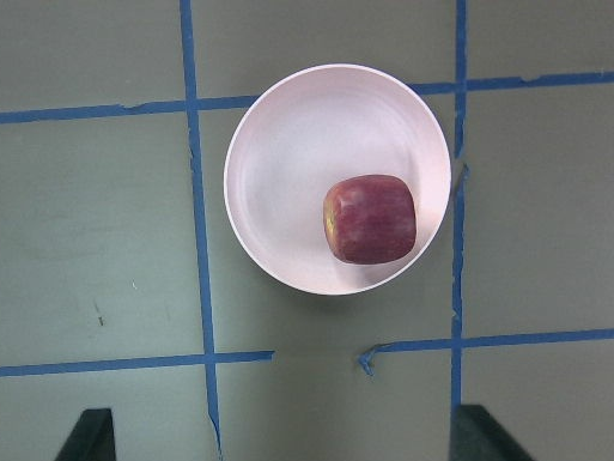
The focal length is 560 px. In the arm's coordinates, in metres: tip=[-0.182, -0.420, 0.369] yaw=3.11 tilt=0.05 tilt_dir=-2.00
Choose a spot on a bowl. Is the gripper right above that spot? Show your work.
Bowl: at (335, 122)
Where the gripper would land: (255, 262)
Error right in the image ≈ 0.073 m
Error up in the image ≈ 0.124 m
Image right, in the arm's axes = (cos(yaw), sin(yaw)) = (cos(3.11), sin(3.11)) = (-1.000, 0.032)
Image up, in the arm's axes = (-sin(yaw), cos(yaw)) = (-0.032, -1.000)
Move = error right × image right + error up × image up = 0.073 × (-1.000, 0.032) + 0.124 × (-0.032, -1.000) = (-0.077, -0.122) m
Goal = tip + move = (-0.182, -0.420) + (-0.077, -0.122) = (-0.259, -0.542) m
Length of the move = √((-0.077)² + (-0.122)²) = 0.144 m
Lined up (within 0.02 m)? 0.144 ≥ 0.02, so no
